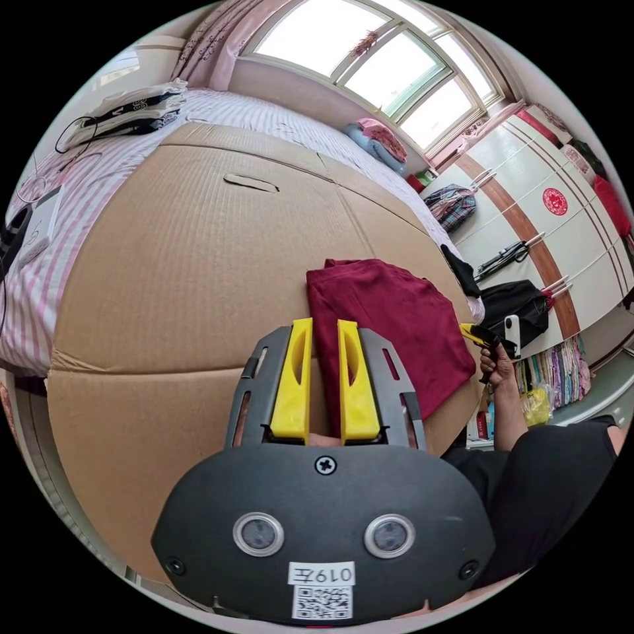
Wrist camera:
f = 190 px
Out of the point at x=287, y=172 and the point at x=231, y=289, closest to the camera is the point at x=231, y=289.
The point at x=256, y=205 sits 41.6 cm from the camera.
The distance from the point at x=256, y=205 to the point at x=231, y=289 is 27.6 cm.
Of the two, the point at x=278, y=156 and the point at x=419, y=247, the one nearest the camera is the point at x=278, y=156.
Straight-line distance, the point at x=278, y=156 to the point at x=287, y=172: 14.9 cm.
